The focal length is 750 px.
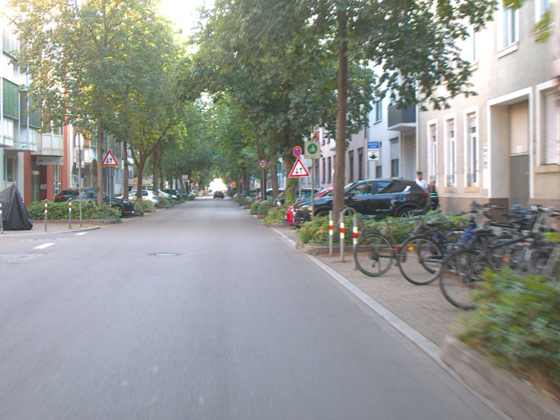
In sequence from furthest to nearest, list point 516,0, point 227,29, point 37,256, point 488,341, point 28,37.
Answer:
point 28,37 → point 227,29 → point 37,256 → point 516,0 → point 488,341

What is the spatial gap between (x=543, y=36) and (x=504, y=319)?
2265mm

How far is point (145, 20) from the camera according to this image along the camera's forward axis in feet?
111

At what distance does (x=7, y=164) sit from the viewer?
128ft

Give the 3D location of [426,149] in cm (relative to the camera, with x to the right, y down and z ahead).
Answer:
(620, -241, 3150)

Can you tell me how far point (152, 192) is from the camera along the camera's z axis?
62.2m

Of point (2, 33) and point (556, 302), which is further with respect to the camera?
point (2, 33)

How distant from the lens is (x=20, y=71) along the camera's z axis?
1443 inches

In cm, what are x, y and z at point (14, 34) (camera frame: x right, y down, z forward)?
(-1288, -808, 3572)

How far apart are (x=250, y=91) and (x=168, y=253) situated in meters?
14.2

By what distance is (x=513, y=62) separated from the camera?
21878 mm

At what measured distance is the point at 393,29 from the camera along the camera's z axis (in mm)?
15211

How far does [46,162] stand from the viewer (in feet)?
153

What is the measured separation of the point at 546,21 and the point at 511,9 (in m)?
0.97

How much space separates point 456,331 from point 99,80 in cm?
2929

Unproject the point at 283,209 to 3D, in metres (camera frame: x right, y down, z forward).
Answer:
(0.12, -0.02, 29.30)

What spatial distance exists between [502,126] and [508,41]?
264 cm

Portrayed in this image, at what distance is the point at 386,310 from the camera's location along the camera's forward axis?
9313mm

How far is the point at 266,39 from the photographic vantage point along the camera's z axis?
1634 cm

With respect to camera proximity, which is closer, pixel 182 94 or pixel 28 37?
pixel 182 94

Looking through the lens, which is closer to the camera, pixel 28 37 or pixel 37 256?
pixel 37 256

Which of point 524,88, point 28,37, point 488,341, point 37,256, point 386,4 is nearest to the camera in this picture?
point 488,341

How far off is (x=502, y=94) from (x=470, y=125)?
141 inches
